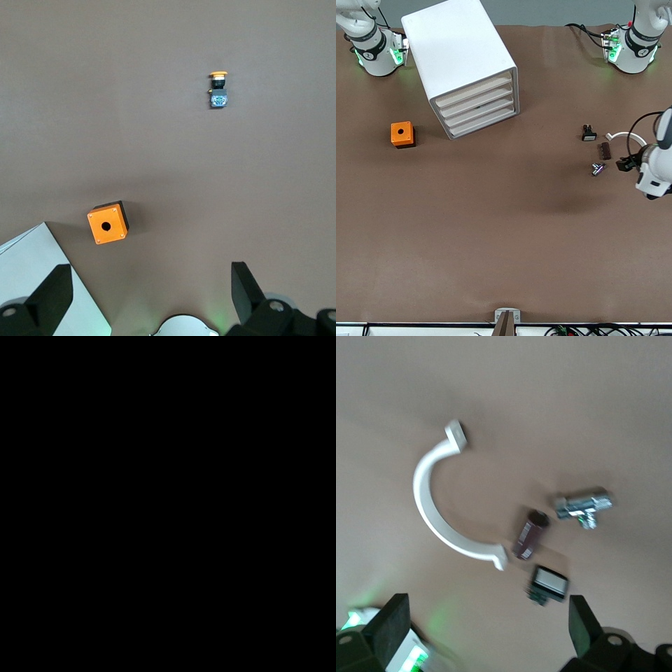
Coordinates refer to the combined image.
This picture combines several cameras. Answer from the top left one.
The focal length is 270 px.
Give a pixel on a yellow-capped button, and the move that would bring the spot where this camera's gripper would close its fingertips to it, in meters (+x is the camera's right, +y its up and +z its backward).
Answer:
(218,90), offset (0.123, 0.233, -0.441)

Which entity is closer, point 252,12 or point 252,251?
point 252,12

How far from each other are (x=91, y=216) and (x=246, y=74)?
1.594 feet

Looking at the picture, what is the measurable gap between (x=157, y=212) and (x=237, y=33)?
461 mm

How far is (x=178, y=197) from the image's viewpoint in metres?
0.675

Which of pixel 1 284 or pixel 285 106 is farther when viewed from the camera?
pixel 285 106

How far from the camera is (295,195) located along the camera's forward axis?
0.663m

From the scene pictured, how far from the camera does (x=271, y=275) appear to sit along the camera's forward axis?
699 millimetres

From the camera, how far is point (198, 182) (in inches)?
26.24

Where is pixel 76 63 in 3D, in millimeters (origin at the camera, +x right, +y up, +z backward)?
(-215, 245, -632)

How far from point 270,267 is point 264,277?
0.033 metres

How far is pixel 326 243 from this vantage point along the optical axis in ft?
2.231

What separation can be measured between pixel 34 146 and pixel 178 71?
0.392 m

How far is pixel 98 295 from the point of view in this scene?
2.377 feet

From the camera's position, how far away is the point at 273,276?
699 millimetres

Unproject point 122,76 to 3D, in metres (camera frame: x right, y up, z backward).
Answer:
(-0.107, 0.214, -0.633)

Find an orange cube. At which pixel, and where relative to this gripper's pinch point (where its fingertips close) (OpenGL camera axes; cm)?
[108, 223], offset (-12.9, -7.0, -47.4)

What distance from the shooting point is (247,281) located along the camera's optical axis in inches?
4.90
